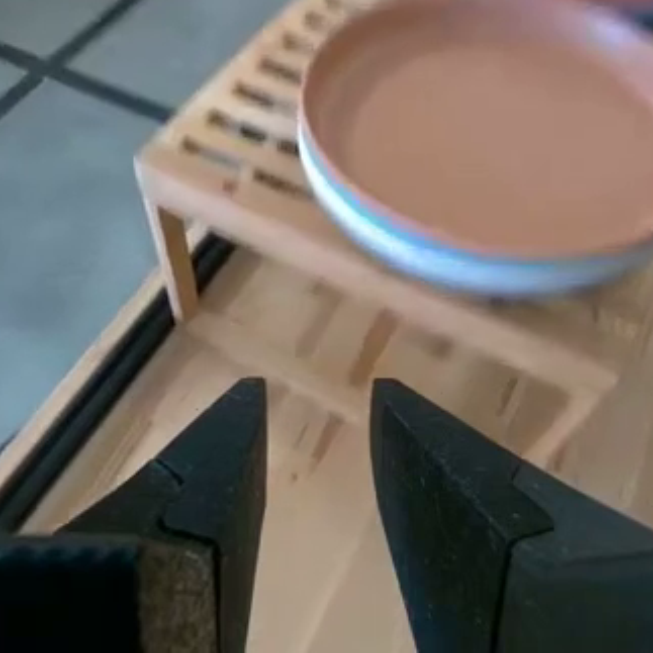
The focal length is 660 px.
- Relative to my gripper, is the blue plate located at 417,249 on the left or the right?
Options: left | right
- right
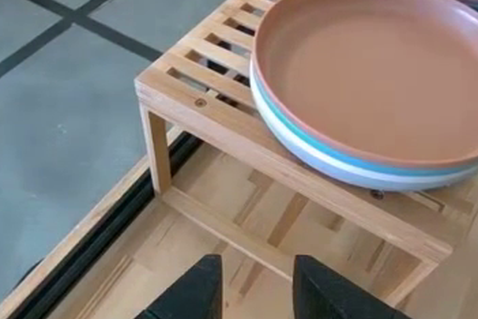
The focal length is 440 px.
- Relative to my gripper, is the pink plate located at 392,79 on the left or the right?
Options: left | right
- right
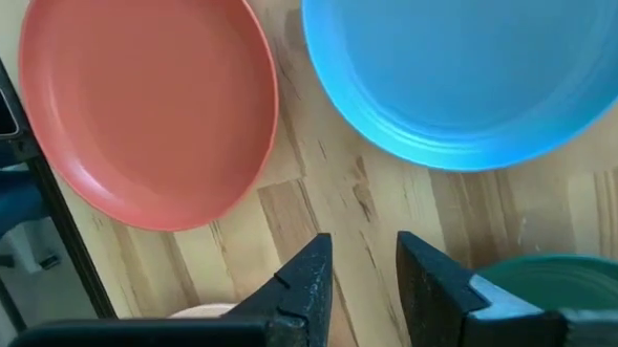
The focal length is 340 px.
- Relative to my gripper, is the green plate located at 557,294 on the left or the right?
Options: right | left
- right
